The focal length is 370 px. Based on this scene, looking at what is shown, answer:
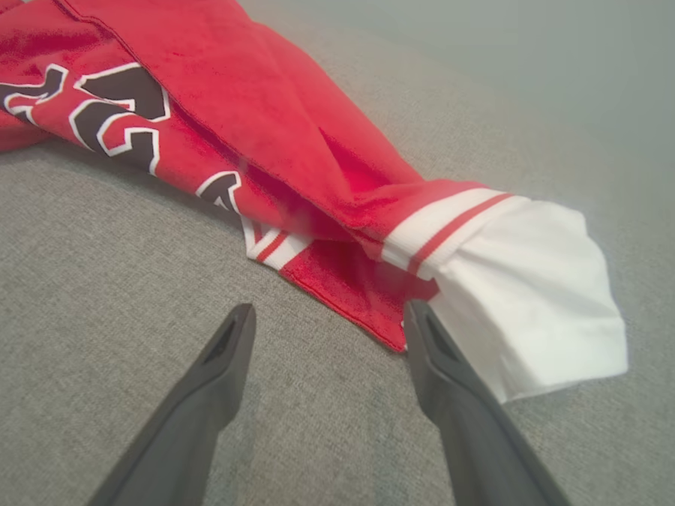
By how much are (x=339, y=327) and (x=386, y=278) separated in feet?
0.09

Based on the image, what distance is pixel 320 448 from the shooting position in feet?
0.41

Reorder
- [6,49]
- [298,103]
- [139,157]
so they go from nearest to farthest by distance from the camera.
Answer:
[139,157]
[298,103]
[6,49]

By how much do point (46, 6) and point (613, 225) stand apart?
1.173 feet

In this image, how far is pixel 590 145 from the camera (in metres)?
0.30

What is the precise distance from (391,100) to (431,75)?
0.254 feet

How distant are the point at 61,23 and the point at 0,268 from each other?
0.14 m

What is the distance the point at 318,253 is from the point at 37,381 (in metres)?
0.12

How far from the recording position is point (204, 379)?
7.6 centimetres

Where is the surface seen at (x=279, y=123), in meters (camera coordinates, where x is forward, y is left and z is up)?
(0.165, 0.026, 0.056)

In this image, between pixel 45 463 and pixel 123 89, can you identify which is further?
pixel 123 89

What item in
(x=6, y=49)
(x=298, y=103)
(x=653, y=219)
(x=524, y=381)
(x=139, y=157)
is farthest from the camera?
(x=653, y=219)

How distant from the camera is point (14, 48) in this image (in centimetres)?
20.3

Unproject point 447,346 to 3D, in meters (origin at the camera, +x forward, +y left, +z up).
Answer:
(0.086, -0.026, -0.022)

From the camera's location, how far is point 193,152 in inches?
6.48

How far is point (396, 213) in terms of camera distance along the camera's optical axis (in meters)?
0.12

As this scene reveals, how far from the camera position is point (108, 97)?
18.2 cm

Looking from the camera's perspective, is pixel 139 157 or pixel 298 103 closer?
pixel 139 157

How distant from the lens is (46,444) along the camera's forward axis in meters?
0.12

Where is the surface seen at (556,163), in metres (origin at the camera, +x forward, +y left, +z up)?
(0.266, -0.153, 0.062)

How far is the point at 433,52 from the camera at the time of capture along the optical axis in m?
0.66

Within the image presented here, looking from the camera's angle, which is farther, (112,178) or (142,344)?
(112,178)

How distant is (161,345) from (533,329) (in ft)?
0.42
